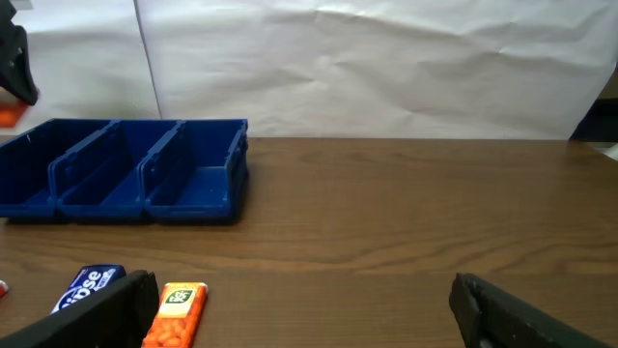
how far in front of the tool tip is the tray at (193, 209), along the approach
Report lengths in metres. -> 0.227 metres
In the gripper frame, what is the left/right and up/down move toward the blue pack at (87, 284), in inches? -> Left by 7.7 inches, then down by 5.5 inches
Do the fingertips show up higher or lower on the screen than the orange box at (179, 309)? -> Higher
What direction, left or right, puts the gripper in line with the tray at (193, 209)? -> Left
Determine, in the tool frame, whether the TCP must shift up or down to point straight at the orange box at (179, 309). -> Down
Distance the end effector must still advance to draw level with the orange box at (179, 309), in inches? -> 4.1 inches
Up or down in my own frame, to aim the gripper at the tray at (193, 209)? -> Down
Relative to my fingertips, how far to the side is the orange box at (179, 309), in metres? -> Left by 0.110 metres
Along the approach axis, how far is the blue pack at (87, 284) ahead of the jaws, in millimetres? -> 121 millimetres
